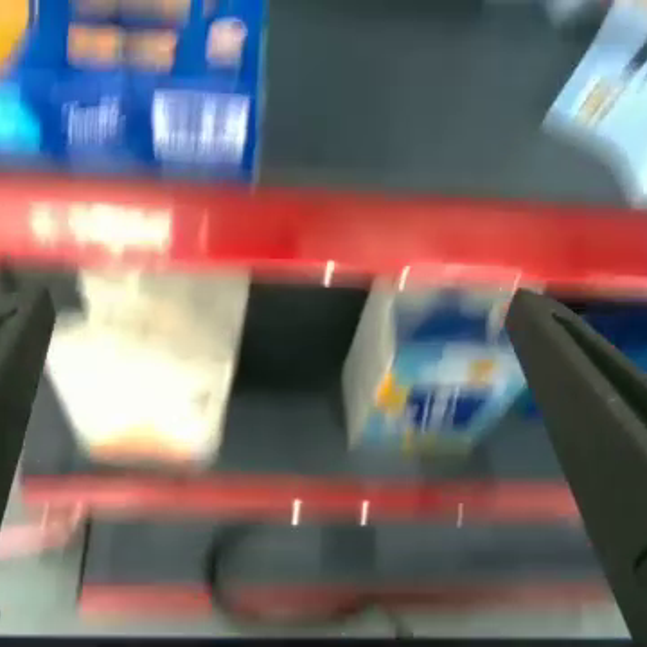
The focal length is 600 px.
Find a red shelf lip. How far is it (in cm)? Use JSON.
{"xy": [310, 232], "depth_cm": 28.4}
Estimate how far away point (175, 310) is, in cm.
55.4
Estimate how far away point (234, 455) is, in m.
0.65
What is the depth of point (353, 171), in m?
0.29
